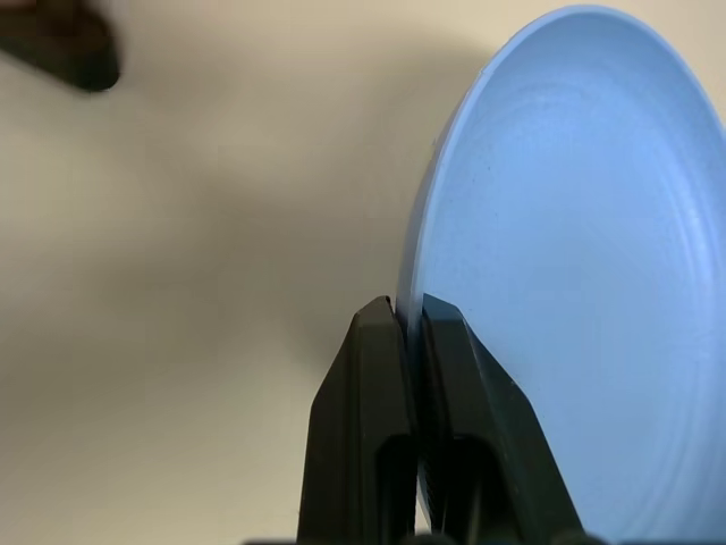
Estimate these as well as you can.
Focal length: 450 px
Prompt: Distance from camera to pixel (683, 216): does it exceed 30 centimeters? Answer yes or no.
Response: no

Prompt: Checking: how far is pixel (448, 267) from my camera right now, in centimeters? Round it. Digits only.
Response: 12

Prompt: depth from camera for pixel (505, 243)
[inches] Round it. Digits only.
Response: 5

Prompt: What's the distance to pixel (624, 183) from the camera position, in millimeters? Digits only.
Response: 167

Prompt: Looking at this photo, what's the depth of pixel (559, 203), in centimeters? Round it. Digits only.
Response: 15

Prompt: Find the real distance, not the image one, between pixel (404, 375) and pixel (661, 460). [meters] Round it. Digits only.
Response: 0.15

